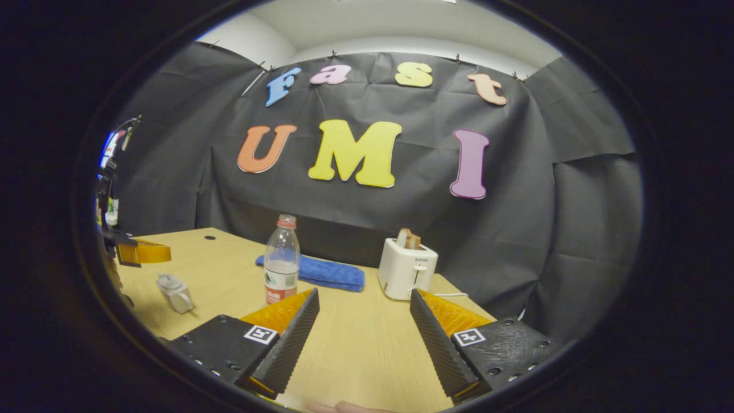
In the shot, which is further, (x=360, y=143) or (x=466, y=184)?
(x=360, y=143)

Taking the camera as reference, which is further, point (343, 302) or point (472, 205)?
point (472, 205)

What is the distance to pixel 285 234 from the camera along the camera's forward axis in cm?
26.5

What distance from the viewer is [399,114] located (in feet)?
2.259

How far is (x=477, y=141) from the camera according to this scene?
0.575 m

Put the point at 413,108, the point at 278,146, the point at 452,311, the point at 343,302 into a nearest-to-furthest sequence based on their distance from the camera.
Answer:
the point at 452,311
the point at 343,302
the point at 413,108
the point at 278,146

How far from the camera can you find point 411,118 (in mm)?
674

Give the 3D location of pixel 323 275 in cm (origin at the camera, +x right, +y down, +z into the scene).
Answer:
(-13.6, 21.5, 50.0)

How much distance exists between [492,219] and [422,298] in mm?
631

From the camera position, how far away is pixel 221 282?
0.328 m

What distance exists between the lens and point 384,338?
276 mm

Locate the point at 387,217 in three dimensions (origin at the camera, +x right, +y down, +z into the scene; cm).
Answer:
(6.9, 2.7, 67.5)

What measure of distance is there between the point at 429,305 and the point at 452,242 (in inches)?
23.77

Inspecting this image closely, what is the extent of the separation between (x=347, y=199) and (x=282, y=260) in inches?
18.66

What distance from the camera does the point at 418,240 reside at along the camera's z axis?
1.732 ft

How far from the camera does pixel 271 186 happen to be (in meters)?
0.755

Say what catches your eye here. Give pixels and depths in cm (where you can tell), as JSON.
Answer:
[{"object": "wooden table", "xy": [355, 350]}, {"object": "bottle", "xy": [281, 267], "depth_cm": 25.1}, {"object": "small white teapot", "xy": [175, 293]}, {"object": "white toaster", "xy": [408, 267], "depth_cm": 44.2}]

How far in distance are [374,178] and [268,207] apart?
50.0 centimetres
